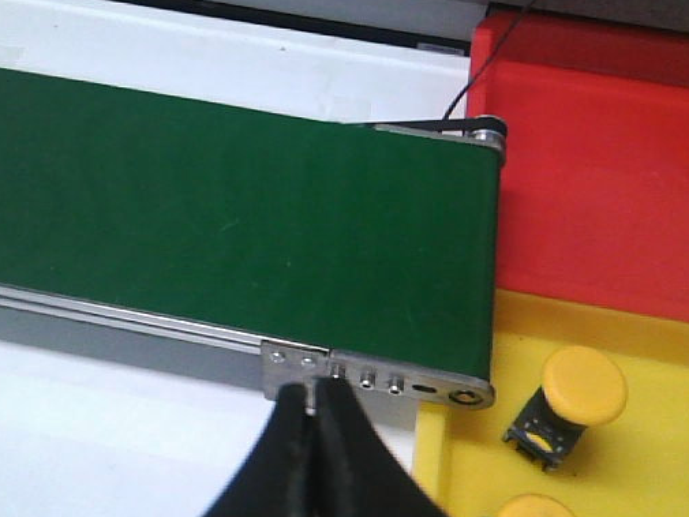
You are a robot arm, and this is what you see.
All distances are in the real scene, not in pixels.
pixel column 606, row 516 ↔ pixel column 647, row 0 distance: 34 cm
more remote of pixel column 647, row 0 and pixel column 22, row 323: pixel column 647, row 0
distance pixel column 449, row 364 to pixel column 208, row 474: 14 cm
range pixel column 506, row 173 to pixel column 22, row 323: 34 cm
depth reading for pixel column 208, row 474: 36 cm
pixel column 130, row 49 depth value: 53 cm
measured depth of pixel column 506, row 173: 48 cm
pixel column 606, row 516 camera range: 36 cm
